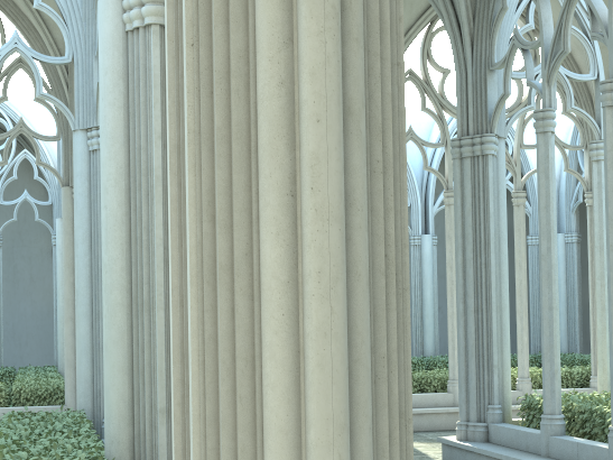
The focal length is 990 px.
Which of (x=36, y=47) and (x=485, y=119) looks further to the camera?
(x=36, y=47)

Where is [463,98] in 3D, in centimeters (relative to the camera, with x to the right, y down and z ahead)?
(192, -161, 1261)

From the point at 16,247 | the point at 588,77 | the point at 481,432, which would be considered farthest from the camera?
the point at 16,247

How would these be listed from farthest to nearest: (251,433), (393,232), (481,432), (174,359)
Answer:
1. (481,432)
2. (174,359)
3. (393,232)
4. (251,433)

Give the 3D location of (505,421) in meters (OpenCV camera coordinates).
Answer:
(2.44, 2.34, 12.25)

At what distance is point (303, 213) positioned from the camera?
9.34 ft

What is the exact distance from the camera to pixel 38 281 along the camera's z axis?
27.7 metres

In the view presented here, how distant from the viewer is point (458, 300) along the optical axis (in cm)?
1235

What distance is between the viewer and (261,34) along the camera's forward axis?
2.94 metres

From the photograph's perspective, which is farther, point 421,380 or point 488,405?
point 421,380

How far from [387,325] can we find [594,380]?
1574 centimetres

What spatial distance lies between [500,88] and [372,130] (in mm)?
9862

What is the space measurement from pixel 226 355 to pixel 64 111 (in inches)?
349

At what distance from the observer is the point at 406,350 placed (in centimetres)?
313

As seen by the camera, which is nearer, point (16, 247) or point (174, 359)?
point (174, 359)

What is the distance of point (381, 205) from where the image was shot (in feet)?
10.0

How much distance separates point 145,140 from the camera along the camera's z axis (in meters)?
6.62

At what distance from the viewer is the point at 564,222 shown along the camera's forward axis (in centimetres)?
2735

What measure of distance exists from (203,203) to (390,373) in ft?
2.53

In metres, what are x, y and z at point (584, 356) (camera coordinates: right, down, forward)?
(6.68, 3.06, 24.40)

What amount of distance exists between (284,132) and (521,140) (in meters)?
15.6

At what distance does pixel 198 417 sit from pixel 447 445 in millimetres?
9909

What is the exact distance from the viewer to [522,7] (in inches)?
507
